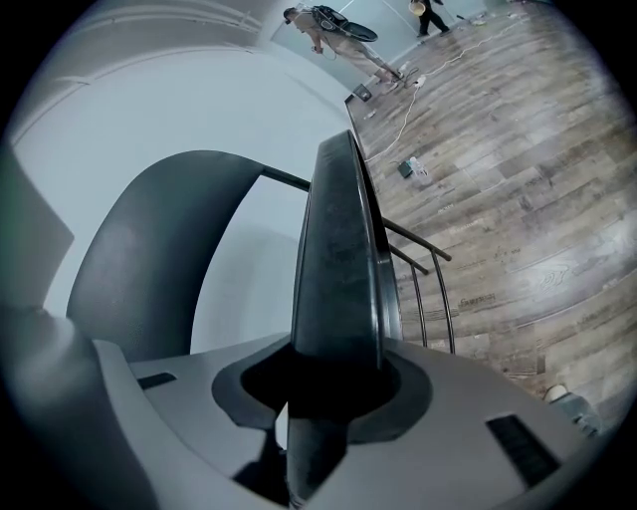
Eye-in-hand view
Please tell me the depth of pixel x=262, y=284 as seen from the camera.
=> 35.0 cm
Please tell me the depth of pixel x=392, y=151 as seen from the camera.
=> 96.8 cm
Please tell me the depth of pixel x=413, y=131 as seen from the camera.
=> 82.0 cm
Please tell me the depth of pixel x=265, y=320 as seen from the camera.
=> 32.8 cm
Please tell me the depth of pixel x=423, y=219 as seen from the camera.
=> 68.8 cm
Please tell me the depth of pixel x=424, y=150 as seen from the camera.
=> 73.4 cm
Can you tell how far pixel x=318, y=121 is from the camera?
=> 91.1 cm
